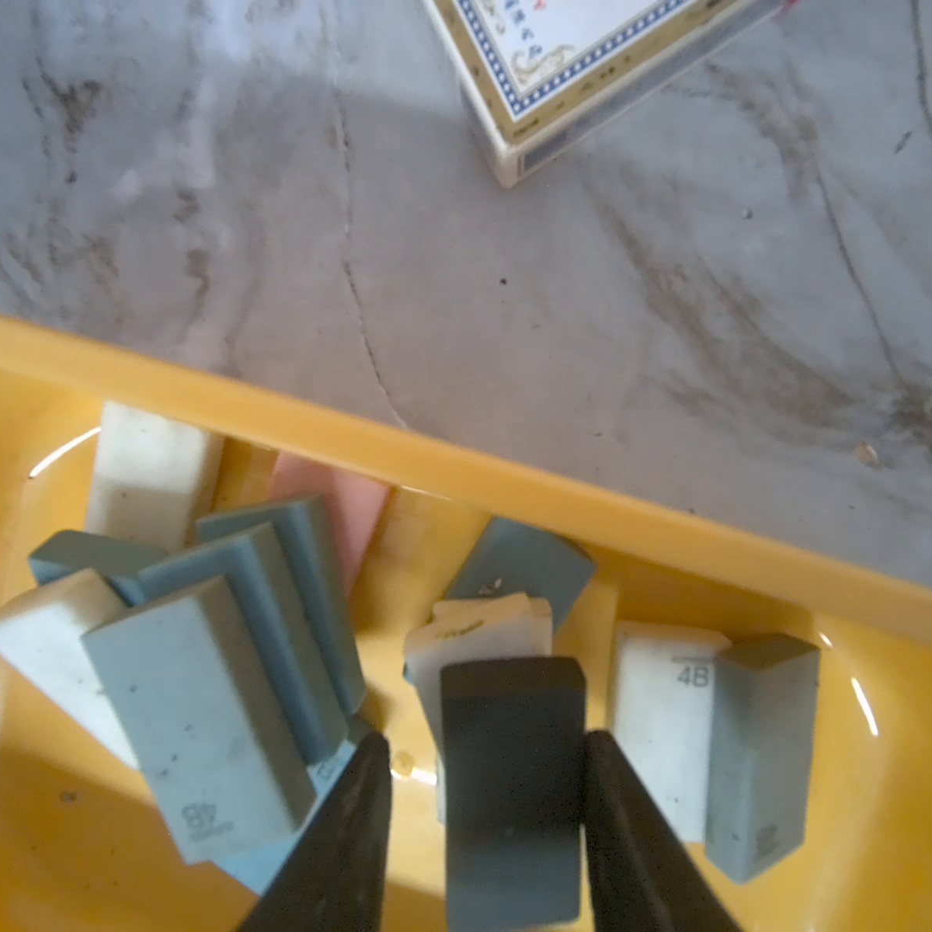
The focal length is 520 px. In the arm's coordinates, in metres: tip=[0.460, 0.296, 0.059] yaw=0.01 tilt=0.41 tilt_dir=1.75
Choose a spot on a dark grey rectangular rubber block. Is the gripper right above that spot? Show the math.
Dark grey rectangular rubber block: at (512, 790)
Spot straight below the gripper: (492, 762)
Offset right in the image ≈ 0.004 m
Offset up in the image ≈ 0.000 m
Image right, in the arm's axes = (cos(yaw), sin(yaw)) = (cos(0.01), sin(0.01)) = (1.000, 0.010)
Image up, in the arm's axes = (-sin(yaw), cos(yaw)) = (-0.010, 1.000)
Move = offset right × image right + offset up × image up = 0.004 × (1.000, 0.010) + 0.000 × (-0.010, 1.000) = (0.004, 0.000) m
New position = tip + move = (0.460, 0.296) + (0.004, 0.000) = (0.464, 0.296) m
Distance to move = √(0.004² + 0.000²) = 0.004 m
Lined up (within 0.02 m)? 0.004 < 0.02, so yes
